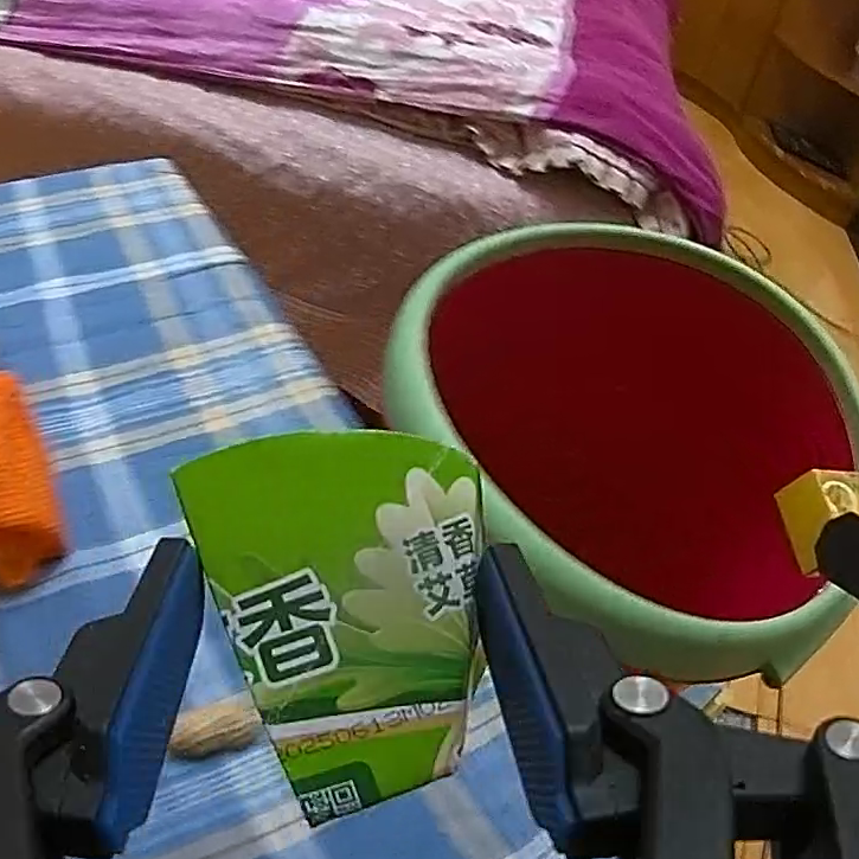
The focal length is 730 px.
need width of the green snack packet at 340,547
4 cm

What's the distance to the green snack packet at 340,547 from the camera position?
11 cm

